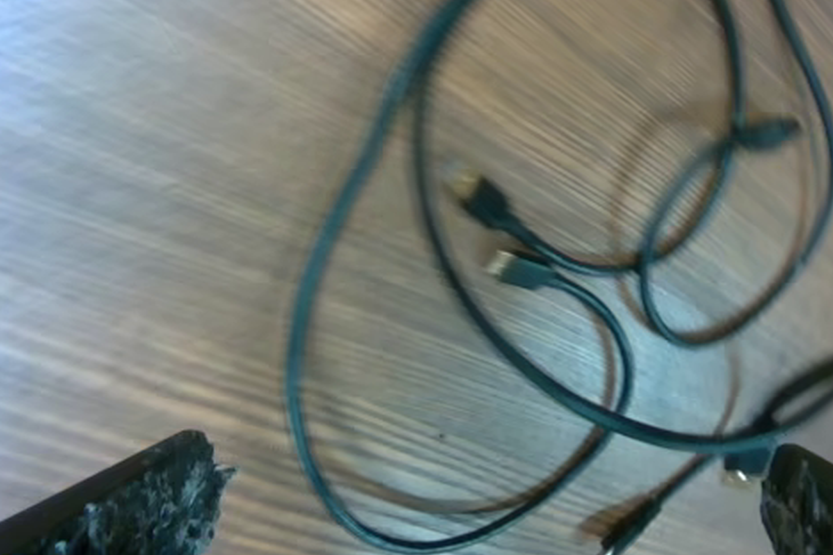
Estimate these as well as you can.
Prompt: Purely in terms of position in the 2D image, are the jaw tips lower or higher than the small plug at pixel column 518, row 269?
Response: lower

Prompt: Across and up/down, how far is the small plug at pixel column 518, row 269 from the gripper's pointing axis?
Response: right: 1.0 centimetres, then down: 3.7 centimetres

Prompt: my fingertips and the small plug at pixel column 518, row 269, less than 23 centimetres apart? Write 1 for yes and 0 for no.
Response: 1

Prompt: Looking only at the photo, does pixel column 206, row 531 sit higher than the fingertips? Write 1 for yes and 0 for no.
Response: 0

